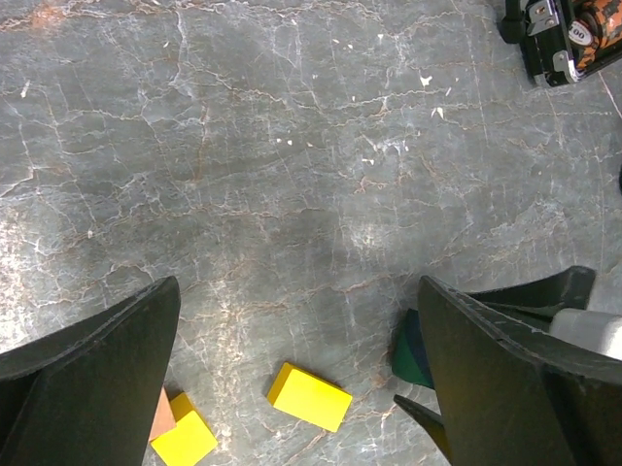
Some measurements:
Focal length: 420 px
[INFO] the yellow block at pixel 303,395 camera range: 25 cm
